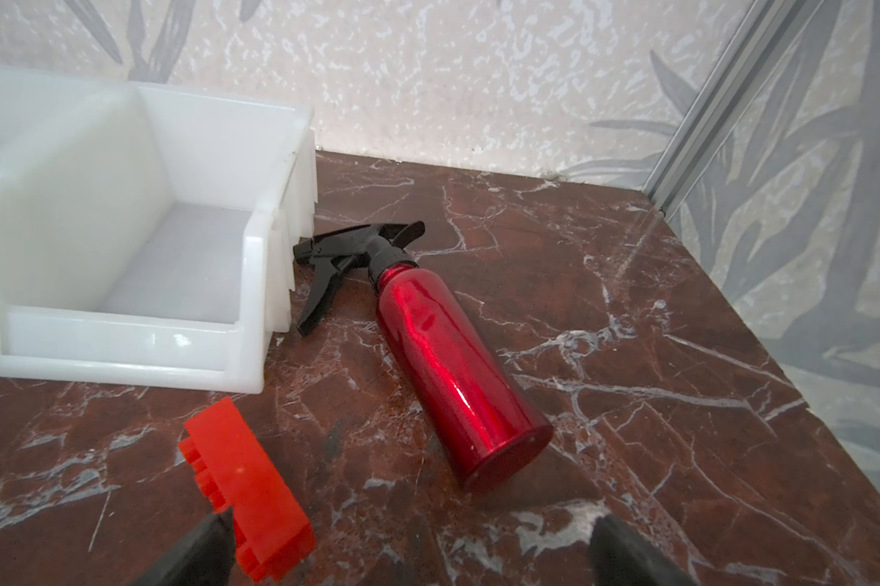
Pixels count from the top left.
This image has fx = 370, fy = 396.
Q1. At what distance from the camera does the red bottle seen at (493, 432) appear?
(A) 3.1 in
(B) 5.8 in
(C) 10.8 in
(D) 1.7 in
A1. B

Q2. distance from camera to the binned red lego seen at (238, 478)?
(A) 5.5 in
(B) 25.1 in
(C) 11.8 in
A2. A

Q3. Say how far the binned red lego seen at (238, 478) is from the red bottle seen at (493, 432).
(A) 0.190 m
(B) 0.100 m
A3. B

